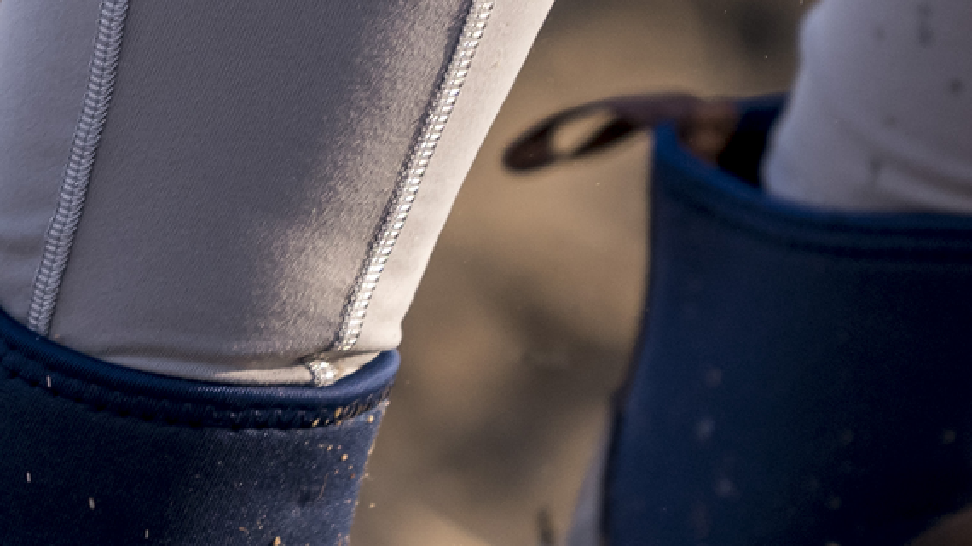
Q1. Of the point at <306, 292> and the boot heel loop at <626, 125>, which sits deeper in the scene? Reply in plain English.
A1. Farther: the boot heel loop at <626, 125>

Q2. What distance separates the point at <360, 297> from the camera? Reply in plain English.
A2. 82.9 cm, roughly.

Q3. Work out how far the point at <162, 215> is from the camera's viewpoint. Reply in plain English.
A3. The point at <162, 215> sits about 81.0 cm away.

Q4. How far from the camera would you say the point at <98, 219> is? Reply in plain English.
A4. It's 81.4 cm away.

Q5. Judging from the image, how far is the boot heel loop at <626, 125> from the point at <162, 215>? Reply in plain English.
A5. 21.7 cm or so.

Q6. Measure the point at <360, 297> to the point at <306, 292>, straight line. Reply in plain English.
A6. Best guess: 1.3 cm.

